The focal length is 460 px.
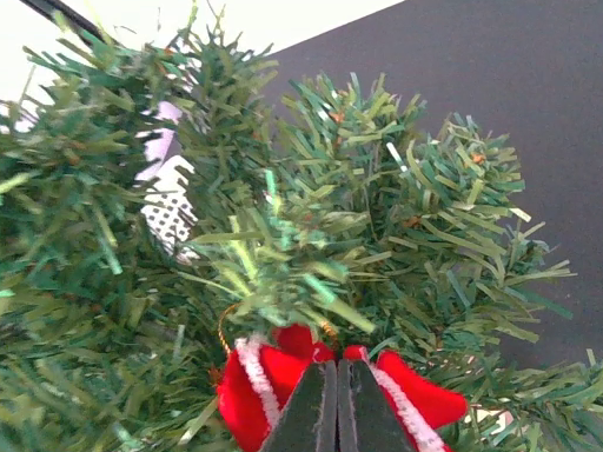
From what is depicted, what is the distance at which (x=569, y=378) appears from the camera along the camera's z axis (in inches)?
5.97

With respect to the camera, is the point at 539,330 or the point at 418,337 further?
the point at 539,330

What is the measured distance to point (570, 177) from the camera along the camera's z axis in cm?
34.6

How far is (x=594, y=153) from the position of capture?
0.34 meters

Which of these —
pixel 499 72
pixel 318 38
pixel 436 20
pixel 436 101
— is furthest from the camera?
pixel 318 38

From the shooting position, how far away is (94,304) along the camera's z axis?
0.12 m

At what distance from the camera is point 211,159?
6.10 inches

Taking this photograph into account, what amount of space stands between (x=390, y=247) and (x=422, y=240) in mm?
12

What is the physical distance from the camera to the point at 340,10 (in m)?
0.62

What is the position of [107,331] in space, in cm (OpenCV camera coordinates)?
(-5.3, 2.9, 12.8)

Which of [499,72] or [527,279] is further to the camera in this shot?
[499,72]

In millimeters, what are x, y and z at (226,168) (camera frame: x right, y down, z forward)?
(-25, -19, 156)

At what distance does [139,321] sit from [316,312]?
0.209 ft

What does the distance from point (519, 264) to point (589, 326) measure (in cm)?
21.4

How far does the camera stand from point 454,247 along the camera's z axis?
0.14 meters

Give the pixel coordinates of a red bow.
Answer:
[257, 394]

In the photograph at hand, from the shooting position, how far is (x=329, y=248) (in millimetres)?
95

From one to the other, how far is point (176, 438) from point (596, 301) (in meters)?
0.30
